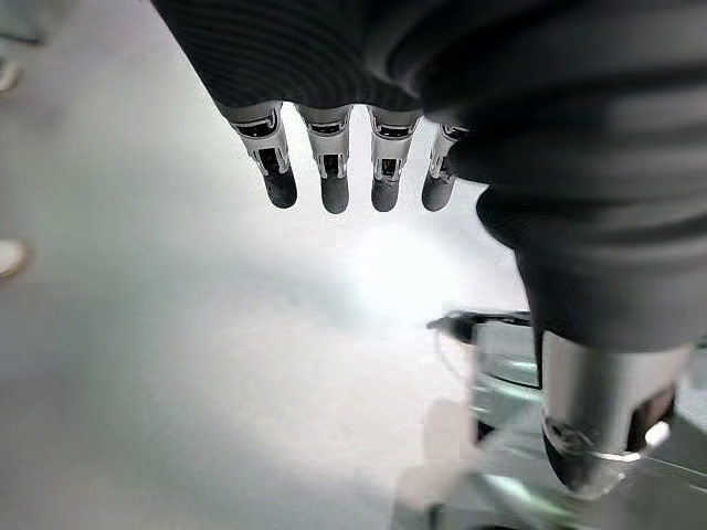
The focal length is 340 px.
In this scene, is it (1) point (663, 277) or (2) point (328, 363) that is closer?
(1) point (663, 277)

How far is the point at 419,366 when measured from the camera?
26.63 inches

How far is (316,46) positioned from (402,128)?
0.07 meters

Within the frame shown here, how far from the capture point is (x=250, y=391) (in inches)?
29.84

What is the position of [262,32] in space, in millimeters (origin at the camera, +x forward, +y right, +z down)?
(61, -18, -45)

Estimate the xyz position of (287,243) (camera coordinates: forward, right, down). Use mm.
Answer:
(771, -164, -96)

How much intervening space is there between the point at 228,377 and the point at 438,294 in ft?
1.62

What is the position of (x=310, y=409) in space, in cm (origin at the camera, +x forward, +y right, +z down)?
(71.9, -10.4, 25.4)

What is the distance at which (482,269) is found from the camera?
667 millimetres

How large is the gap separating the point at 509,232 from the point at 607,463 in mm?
76

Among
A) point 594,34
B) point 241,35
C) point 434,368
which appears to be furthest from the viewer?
point 434,368

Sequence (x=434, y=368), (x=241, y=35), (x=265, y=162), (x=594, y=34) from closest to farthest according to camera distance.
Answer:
1. (x=594, y=34)
2. (x=241, y=35)
3. (x=265, y=162)
4. (x=434, y=368)

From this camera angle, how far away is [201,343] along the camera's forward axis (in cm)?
79.9

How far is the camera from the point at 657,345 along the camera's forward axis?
64 mm

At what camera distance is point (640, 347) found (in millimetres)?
66

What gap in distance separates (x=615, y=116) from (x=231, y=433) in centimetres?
85.5

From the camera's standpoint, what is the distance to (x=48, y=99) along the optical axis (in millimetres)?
979

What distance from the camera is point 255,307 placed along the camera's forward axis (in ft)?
2.54

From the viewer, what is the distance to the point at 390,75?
61mm

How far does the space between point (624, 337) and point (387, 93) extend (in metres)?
0.07

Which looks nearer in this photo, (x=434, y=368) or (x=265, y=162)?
(x=265, y=162)

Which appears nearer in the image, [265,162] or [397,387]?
[265,162]

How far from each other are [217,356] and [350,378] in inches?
12.46
